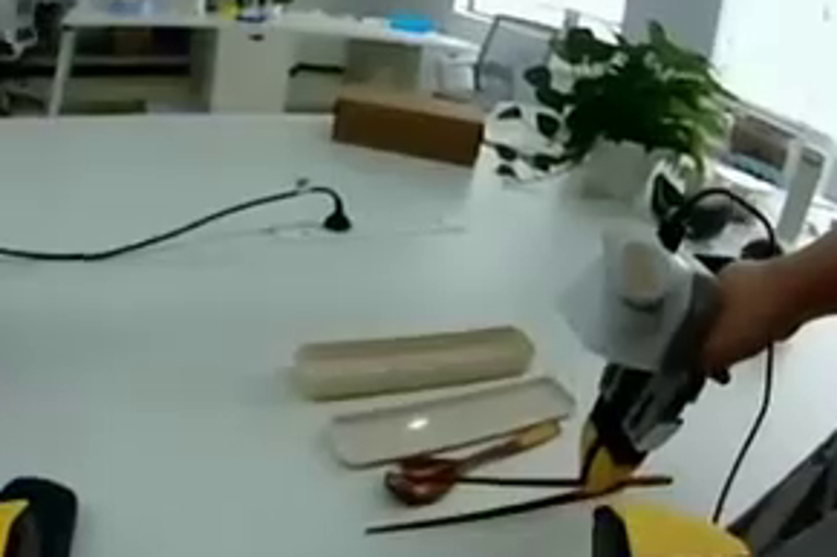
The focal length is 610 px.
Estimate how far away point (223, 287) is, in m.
0.662
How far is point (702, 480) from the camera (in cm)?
44.9
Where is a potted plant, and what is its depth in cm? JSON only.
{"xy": [627, 111], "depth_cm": 111.1}
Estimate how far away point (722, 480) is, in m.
0.449
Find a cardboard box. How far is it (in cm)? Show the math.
Location: (414, 125)
Edges: (334, 109), (482, 138)
Apparent size = √((482 - 334)² + (138 - 109)²) = 151 px
True size ≈ 30.4 cm
Depth = focal length × true size / apparent size = 610 × 30.4 / 151 = 122.8 cm
